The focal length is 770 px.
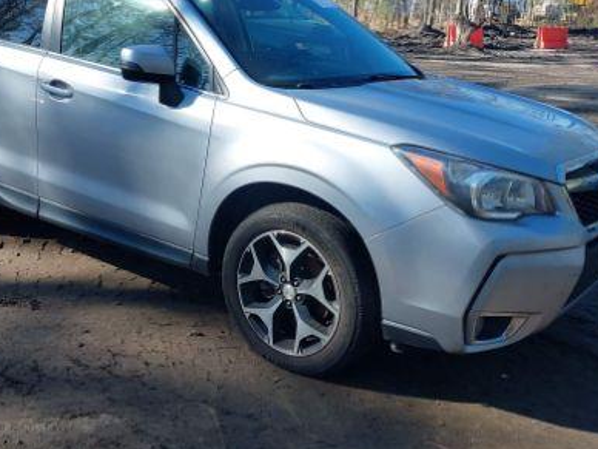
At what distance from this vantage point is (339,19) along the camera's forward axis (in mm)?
4596

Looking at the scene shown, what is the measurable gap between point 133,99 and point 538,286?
2.04 m

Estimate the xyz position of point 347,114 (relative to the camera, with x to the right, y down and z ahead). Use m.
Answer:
(0.21, -0.47, 3.25)

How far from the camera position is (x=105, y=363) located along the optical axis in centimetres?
346

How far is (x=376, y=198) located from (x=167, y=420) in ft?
3.97

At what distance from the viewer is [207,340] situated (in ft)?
12.4

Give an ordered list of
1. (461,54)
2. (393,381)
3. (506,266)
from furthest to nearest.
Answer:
(461,54), (393,381), (506,266)

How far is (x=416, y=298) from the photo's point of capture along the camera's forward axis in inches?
120

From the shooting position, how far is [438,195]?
2997mm

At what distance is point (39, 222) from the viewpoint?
5.23m

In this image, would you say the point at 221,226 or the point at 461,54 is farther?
the point at 461,54

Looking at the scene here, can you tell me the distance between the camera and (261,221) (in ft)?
11.0

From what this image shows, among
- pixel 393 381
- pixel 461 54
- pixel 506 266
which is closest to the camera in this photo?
pixel 506 266

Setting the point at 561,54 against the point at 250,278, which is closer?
the point at 250,278

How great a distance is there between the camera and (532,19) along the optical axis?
46888mm

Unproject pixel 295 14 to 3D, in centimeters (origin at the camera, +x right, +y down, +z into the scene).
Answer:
(-2, -119, 428)

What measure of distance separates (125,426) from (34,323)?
3.51 ft

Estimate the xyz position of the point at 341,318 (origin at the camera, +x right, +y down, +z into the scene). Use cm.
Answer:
(17, 39, 322)

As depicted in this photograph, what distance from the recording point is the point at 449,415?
10.8 ft

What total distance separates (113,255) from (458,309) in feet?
8.19

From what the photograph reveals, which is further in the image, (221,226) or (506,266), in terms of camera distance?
(221,226)

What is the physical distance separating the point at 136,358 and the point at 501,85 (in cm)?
1245

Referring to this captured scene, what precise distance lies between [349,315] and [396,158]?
67 centimetres
